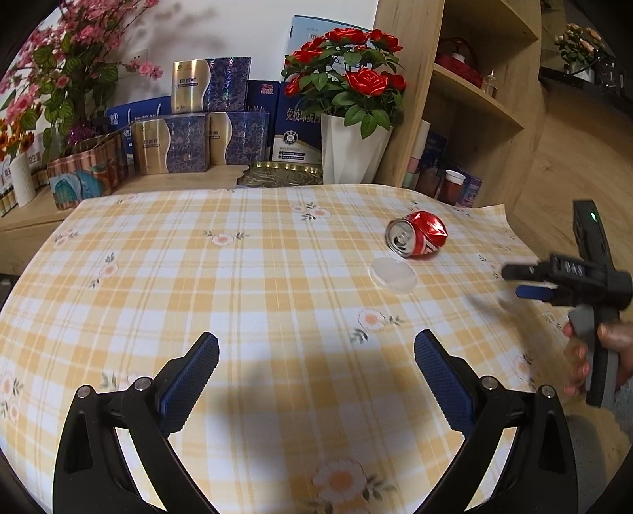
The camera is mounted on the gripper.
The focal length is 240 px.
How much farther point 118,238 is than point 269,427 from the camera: 0.128m.
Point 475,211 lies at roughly 0.637m from the camera.
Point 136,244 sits 0.274m from the camera.
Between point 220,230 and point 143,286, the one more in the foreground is point 143,286.
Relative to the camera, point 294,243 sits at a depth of 0.332m.
